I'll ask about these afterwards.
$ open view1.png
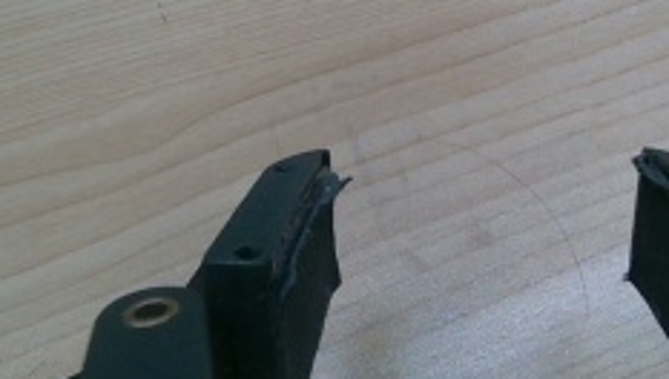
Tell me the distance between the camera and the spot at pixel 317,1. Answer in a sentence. The camera's distance to the spot at pixel 317,1 comes out to 18.6 cm.
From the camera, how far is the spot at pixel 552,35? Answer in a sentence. The image puts the spot at pixel 552,35 at a depth of 16.7 cm.
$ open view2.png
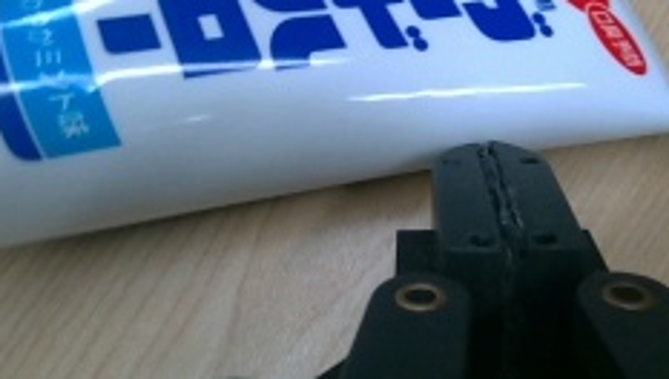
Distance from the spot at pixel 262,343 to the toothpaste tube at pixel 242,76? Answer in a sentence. The toothpaste tube at pixel 242,76 and the spot at pixel 262,343 sit about 4.6 cm from each other.
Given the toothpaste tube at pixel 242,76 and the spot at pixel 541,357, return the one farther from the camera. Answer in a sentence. Out of the toothpaste tube at pixel 242,76 and the spot at pixel 541,357, the one further from the camera is the toothpaste tube at pixel 242,76.
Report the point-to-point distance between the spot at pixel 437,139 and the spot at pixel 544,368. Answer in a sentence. A string stretched from the spot at pixel 437,139 to the spot at pixel 544,368 would measure 3.5 cm.
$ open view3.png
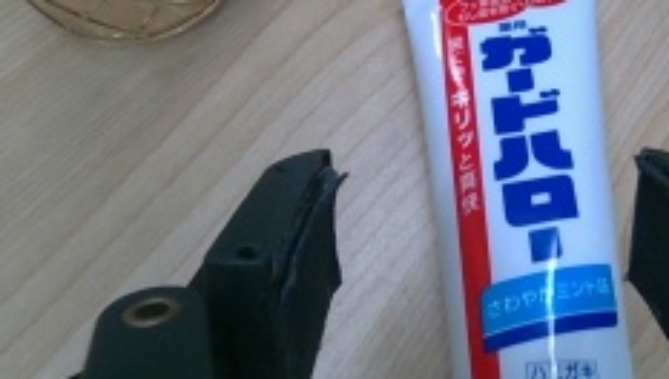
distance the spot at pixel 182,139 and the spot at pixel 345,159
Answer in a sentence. From the spot at pixel 182,139 to the spot at pixel 345,159 it is 4.9 cm.
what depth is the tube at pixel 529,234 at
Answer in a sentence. The depth of the tube at pixel 529,234 is 14.6 cm.
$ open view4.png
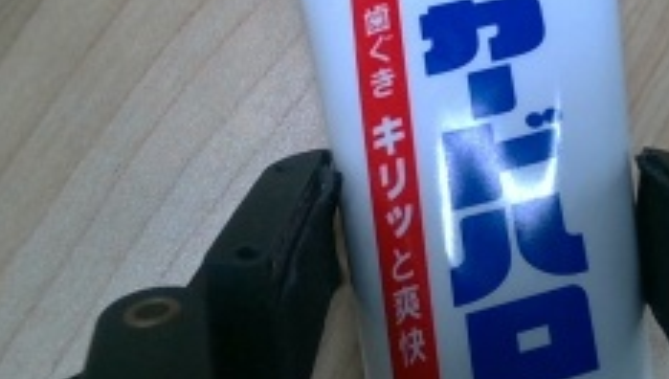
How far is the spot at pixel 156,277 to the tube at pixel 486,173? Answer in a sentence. A string stretched from the spot at pixel 156,277 to the tube at pixel 486,173 would measure 6.8 cm.
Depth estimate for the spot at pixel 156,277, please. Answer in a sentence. In camera coordinates, the spot at pixel 156,277 has a depth of 11.9 cm.
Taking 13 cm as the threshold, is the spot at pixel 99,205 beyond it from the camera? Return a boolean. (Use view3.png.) True
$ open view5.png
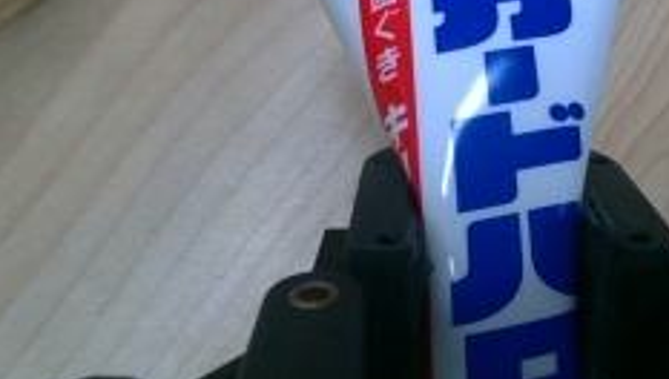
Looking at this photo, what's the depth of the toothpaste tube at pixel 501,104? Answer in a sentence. In camera coordinates, the toothpaste tube at pixel 501,104 has a depth of 8.3 cm.
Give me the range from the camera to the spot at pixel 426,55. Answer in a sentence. The z-distance from the camera to the spot at pixel 426,55 is 8.4 cm.
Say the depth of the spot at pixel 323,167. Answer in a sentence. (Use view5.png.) Seen from the camera, the spot at pixel 323,167 lies at a depth of 14.8 cm.
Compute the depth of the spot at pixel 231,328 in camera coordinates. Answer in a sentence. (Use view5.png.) The z-distance from the camera to the spot at pixel 231,328 is 14.6 cm.
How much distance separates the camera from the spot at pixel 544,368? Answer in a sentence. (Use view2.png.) The range from the camera to the spot at pixel 544,368 is 7.7 cm.
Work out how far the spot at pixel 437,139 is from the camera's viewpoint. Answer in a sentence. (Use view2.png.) By my estimate, the spot at pixel 437,139 is 9.1 cm from the camera.
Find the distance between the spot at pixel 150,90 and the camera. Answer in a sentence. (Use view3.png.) The distance from the camera to the spot at pixel 150,90 is 19.8 cm.
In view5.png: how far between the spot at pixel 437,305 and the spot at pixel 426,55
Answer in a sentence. The straight-line distance between the spot at pixel 437,305 and the spot at pixel 426,55 is 3.4 cm.
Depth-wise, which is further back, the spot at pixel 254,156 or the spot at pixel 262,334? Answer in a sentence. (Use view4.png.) Of the spot at pixel 254,156 and the spot at pixel 262,334, the one farther from the camera is the spot at pixel 254,156.
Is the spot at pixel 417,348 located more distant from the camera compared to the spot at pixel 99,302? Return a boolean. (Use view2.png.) False
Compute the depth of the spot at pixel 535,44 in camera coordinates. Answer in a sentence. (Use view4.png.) The camera sees the spot at pixel 535,44 at a depth of 8.6 cm.
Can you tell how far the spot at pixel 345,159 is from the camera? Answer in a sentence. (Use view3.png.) The range from the camera to the spot at pixel 345,159 is 18.4 cm.
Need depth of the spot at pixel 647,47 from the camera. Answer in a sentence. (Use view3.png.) Along the camera's viewing axis, the spot at pixel 647,47 is 18.4 cm out.
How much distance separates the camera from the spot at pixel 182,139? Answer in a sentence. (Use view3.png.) The camera sees the spot at pixel 182,139 at a depth of 19.2 cm.
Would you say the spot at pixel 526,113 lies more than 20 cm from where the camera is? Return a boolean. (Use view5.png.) False
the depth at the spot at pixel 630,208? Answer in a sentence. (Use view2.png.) The spot at pixel 630,208 is at a depth of 11.1 cm.
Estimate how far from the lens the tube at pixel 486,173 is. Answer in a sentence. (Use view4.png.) From the lens, the tube at pixel 486,173 is about 7.9 cm away.
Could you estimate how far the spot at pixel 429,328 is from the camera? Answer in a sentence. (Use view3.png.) The depth of the spot at pixel 429,328 is 16.7 cm.
